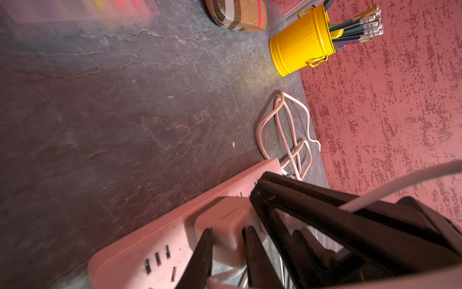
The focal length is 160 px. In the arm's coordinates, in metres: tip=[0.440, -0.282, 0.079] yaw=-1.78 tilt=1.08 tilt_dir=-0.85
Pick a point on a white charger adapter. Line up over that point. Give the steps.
White charger adapter: pixel (225, 219)
Spot straight below the gripper: (229, 235)
Error right in the image ≈ -0.002 m
Error up in the image ≈ 0.008 m
Image right, in the arm's axes = (cos(yaw), sin(yaw)) = (cos(-1.78), sin(-1.78)) = (-0.208, -0.978)
Image up, in the arm's axes = (-sin(yaw), cos(yaw)) = (0.978, -0.208)
Move = error right × image right + error up × image up = -0.002 × (-0.208, -0.978) + 0.008 × (0.978, -0.208) = (0.008, 0.000) m
New position = tip + move = (0.440, -0.282) + (0.008, 0.000) = (0.448, -0.282) m
Distance to move = √(0.008² + 0.000²) = 0.008 m
Lined up already (within 0.02 m)? 0.008 < 0.02, so yes
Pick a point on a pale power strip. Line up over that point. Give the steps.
Pale power strip: pixel (140, 249)
Spot straight below the gripper: (229, 235)
Error right in the image ≈ -0.033 m
Error up in the image ≈ -0.007 m
Image right, in the arm's axes = (cos(yaw), sin(yaw)) = (cos(-1.78), sin(-1.78)) = (-0.208, -0.978)
Image up, in the arm's axes = (-sin(yaw), cos(yaw)) = (0.978, -0.208)
Move = error right × image right + error up × image up = -0.033 × (-0.208, -0.978) + (-0.007) × (0.978, -0.208) = (0.000, 0.034) m
New position = tip + move = (0.440, -0.282) + (0.000, 0.034) = (0.440, -0.248) m
Distance to move = √(0.000² + 0.034²) = 0.034 m
Lined up already (within 0.02 m)? 0.034 ≥ 0.02, so no
